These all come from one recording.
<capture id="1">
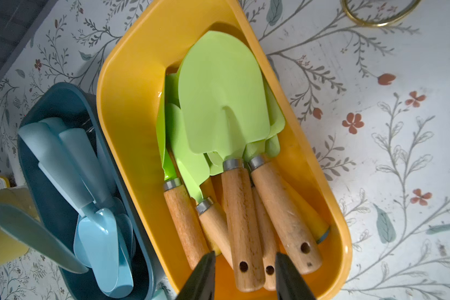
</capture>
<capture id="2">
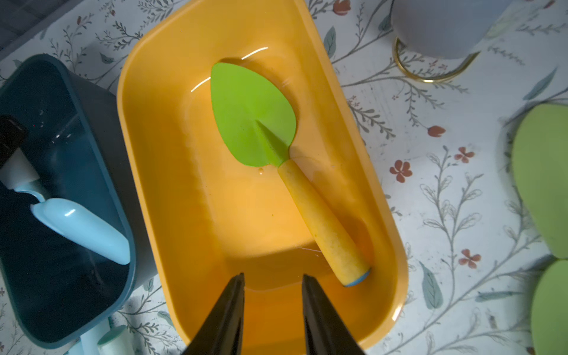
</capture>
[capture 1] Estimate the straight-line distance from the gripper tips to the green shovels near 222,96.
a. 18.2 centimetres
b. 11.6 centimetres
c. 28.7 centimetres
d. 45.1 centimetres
b
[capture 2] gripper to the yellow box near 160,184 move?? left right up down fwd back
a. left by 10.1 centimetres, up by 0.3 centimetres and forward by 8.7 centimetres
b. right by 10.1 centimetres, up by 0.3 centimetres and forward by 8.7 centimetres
a
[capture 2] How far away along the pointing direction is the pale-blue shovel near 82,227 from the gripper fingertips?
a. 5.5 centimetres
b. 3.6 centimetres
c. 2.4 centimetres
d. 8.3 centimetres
d
